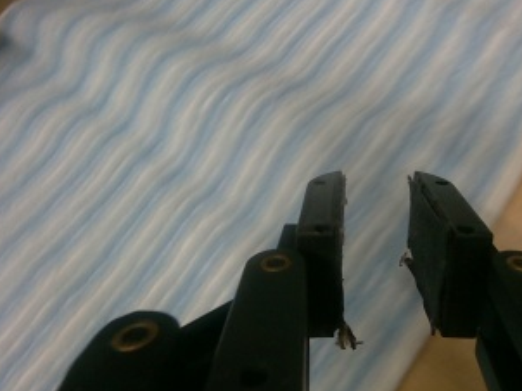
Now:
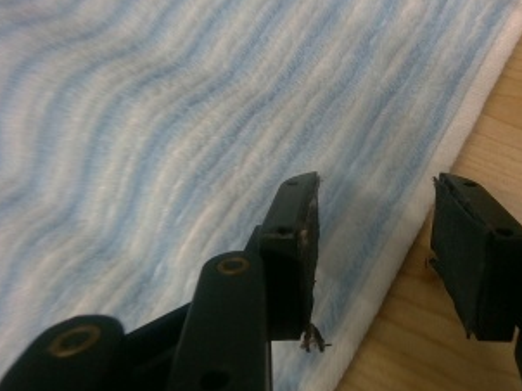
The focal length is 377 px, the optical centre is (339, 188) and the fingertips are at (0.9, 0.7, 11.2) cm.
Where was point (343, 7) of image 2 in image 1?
[434, 50]
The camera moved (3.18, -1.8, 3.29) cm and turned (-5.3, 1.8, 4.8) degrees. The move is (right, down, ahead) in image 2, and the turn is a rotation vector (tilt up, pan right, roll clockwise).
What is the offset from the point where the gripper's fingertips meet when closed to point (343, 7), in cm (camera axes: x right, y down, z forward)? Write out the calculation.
In image 1: (434, 50)
Lens distortion: small
Corrected for the turn = (434, 50) rotated by (5.3, -1.8, -4.8) degrees = (411, 3)
Shift in x = 411 − 343 = 68 px
Pixels from centre = 411 − 339 = 72 px
Depth = (focal length × move right − pixels from centre × move ahead) ÷ shift = (377 × 3.18 − 72 × 3.29) ÷ 68 = (1198.86 − 236.88) ÷ 68 = 961.98 ÷ 68 = 14.1 cm
Right of the camera = (x − centre x) × depth ÷ focal length = (343 − 339) × 14.1 ÷ 377 = 0.1 cm
Down from the camera = (y − centre y) × depth ÷ focal length = (7 − 188) × 14.1 ÷ 377 = -6.8 cm
From the fingertips = (right, down, depth) − fingertips = (0.1, -6.8, 14.1) − (0.9, 0.7, 11.2) = (-0.8, -7.5, 2.9) cm
Between the fingers? no
